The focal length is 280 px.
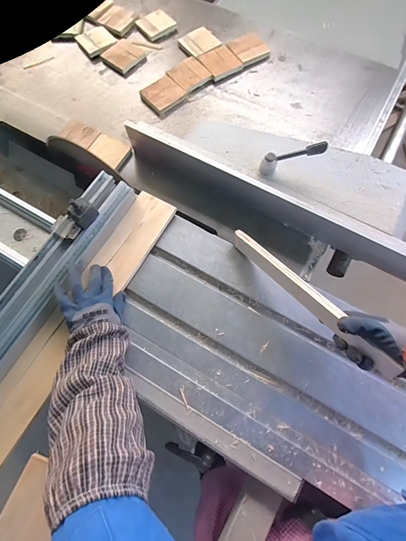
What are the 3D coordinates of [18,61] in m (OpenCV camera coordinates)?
(-0.525, -0.596, 0.804)

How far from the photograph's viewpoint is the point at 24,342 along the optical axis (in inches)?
20.34

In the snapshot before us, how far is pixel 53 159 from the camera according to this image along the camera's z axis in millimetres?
727

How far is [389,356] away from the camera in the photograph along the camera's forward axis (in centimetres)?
40.3

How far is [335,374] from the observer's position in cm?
52.2

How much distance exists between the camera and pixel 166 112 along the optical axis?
0.718 meters

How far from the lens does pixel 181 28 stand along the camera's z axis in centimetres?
83.0

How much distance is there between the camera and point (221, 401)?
0.504 m

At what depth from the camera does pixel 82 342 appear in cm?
44.7

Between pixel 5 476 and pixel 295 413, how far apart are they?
1.818ft

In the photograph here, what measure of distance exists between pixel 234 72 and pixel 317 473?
916mm

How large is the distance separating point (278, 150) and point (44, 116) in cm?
60.3

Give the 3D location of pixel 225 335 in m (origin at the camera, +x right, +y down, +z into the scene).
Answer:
(0.043, 0.123, 0.538)

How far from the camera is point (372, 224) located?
1.823ft

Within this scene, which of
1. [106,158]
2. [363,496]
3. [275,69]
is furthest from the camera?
[275,69]

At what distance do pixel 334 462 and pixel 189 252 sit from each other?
464mm

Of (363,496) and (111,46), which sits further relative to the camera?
(111,46)

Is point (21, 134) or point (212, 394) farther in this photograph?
point (21, 134)

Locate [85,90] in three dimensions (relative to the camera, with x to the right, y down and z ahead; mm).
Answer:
(-316, -483, 757)

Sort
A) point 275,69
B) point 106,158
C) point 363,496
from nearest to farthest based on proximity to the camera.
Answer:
point 363,496 < point 106,158 < point 275,69

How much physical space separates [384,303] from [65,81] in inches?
64.62

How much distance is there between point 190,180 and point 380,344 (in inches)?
19.26

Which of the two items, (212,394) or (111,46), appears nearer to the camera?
(212,394)
